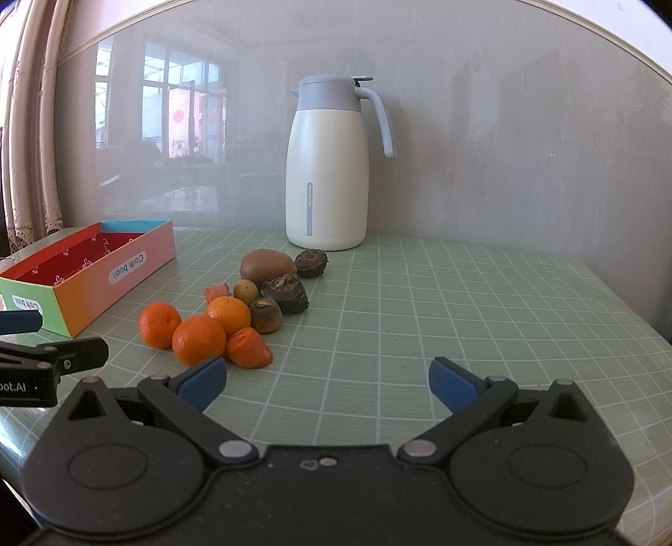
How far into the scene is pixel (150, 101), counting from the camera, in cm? 52
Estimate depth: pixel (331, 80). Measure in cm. 37
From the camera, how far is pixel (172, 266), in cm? 41
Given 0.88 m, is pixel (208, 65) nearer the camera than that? yes
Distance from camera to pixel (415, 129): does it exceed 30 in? no
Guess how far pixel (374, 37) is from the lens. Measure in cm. 42
